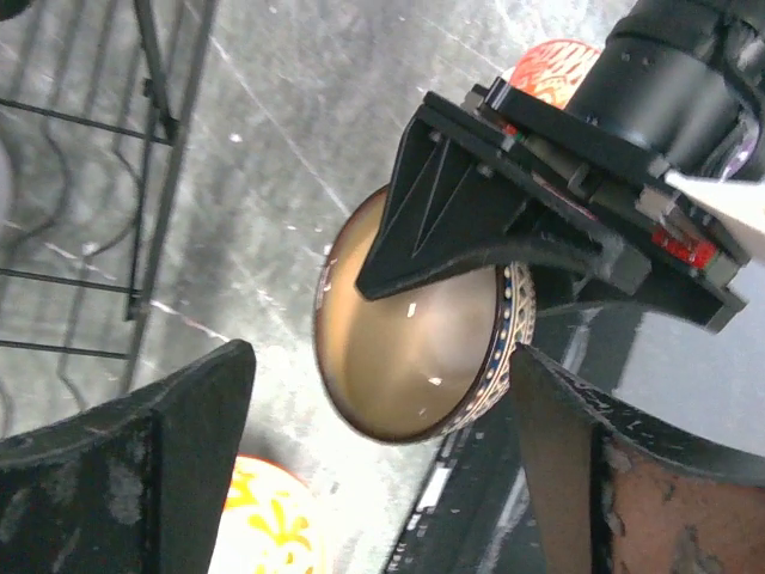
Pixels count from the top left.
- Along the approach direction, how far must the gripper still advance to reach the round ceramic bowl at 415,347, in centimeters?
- 2.8 centimeters
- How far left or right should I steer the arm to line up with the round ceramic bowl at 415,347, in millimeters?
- Right 11 millimeters
